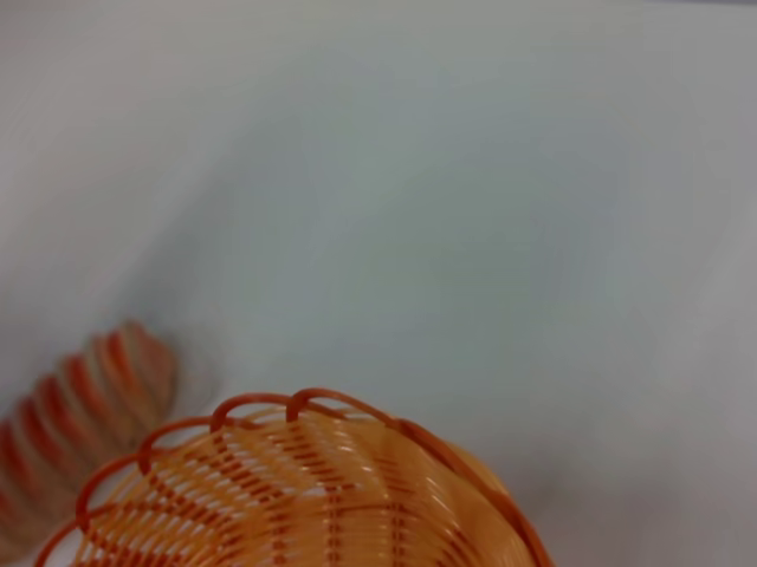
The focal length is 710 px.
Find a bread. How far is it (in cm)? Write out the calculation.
Position in the image: (83, 418)
Endpoints: (25, 397), (98, 468)
Span in pixels = √((98 - 25)² + (468 - 397)²) = 102 px
Real span ≈ 5.3 cm
Distance from the camera = focal length × real span / span in pixels = 710 × 5.3 / 102 = 36.9 cm
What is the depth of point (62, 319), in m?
0.43
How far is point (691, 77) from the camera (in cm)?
33.2
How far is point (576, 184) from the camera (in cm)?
32.8
